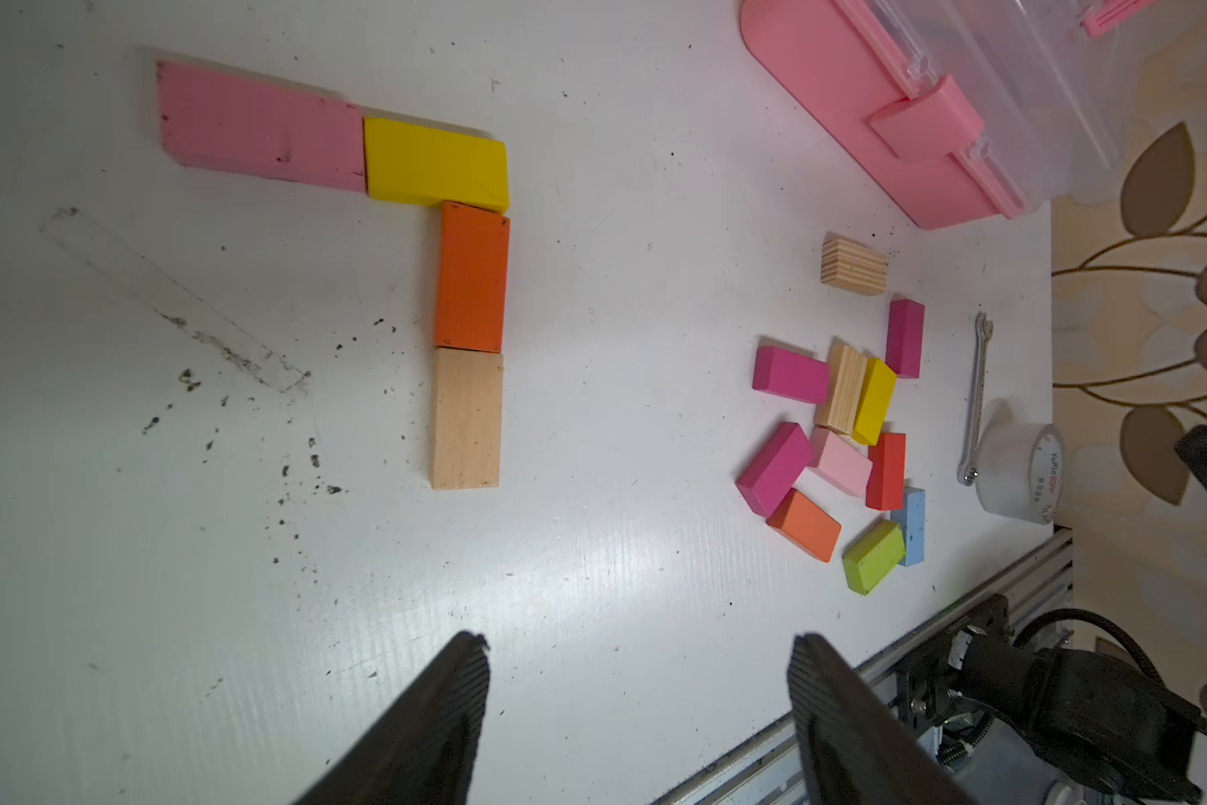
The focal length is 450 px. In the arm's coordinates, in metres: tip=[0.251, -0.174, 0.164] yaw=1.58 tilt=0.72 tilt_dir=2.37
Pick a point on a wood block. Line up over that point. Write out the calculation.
Wood block: at (464, 418)
Going straight down, the gripper lands at: (483, 515)
Error right in the image ~ -0.012 m
Error up in the image ~ 0.045 m
Image right, in the arm's axes = (cos(yaw), sin(yaw)) = (cos(1.58), sin(1.58)) = (-0.009, 1.000)
Image up, in the arm's axes = (-sin(yaw), cos(yaw)) = (-1.000, -0.009)
Move = error right * image right + error up * image up = -0.012 * (-0.009, 1.000) + 0.045 * (-1.000, -0.009) = (-0.045, -0.012) m
New position = tip + move = (0.251, -0.174) + (-0.045, -0.012) = (0.206, -0.186) m
Distance to move = sqrt((-0.045)**2 + (-0.012)**2) = 0.047 m
Lined up before the move (within 0.02 m)? 0.047 >= 0.02, so no
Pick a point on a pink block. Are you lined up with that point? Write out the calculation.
Pink block: at (261, 125)
Going straight down, the gripper lands at: (483, 515)
Error right in the image ~ -0.083 m
Error up in the image ~ 0.148 m
Image right, in the arm's axes = (cos(yaw), sin(yaw)) = (cos(1.58), sin(1.58)) = (-0.009, 1.000)
Image up, in the arm's axes = (-sin(yaw), cos(yaw)) = (-1.000, -0.009)
Move = error right * image right + error up * image up = -0.083 * (-0.009, 1.000) + 0.148 * (-1.000, -0.009) = (-0.147, -0.084) m
New position = tip + move = (0.251, -0.174) + (-0.147, -0.084) = (0.104, -0.258) m
Distance to move = sqrt((-0.147)**2 + (-0.084)**2) = 0.169 m
Lined up (within 0.02 m)? 0.169 >= 0.02, so no
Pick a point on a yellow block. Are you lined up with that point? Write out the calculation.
Yellow block: at (436, 163)
Going straight down, the gripper lands at: (483, 515)
Error right in the image ~ -0.024 m
Error up in the image ~ 0.149 m
Image right, in the arm's axes = (cos(yaw), sin(yaw)) = (cos(1.58), sin(1.58)) = (-0.009, 1.000)
Image up, in the arm's axes = (-sin(yaw), cos(yaw)) = (-1.000, -0.009)
Move = error right * image right + error up * image up = -0.024 * (-0.009, 1.000) + 0.149 * (-1.000, -0.009) = (-0.149, -0.025) m
New position = tip + move = (0.251, -0.174) + (-0.149, -0.025) = (0.102, -0.199) m
Distance to move = sqrt((-0.149)**2 + (-0.025)**2) = 0.151 m
Lined up (within 0.02 m)? 0.151 >= 0.02, so no
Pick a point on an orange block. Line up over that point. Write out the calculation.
Orange block: at (471, 278)
Going straight down, the gripper lands at: (483, 515)
Error right in the image ~ -0.009 m
Error up in the image ~ 0.105 m
Image right, in the arm's axes = (cos(yaw), sin(yaw)) = (cos(1.58), sin(1.58)) = (-0.009, 1.000)
Image up, in the arm's axes = (-sin(yaw), cos(yaw)) = (-1.000, -0.009)
Move = error right * image right + error up * image up = -0.009 * (-0.009, 1.000) + 0.105 * (-1.000, -0.009) = (-0.105, -0.010) m
New position = tip + move = (0.251, -0.174) + (-0.105, -0.010) = (0.146, -0.184) m
Distance to move = sqrt((-0.105)**2 + (-0.010)**2) = 0.105 m
Lined up before the move (within 0.02 m)? 0.105 >= 0.02, so no
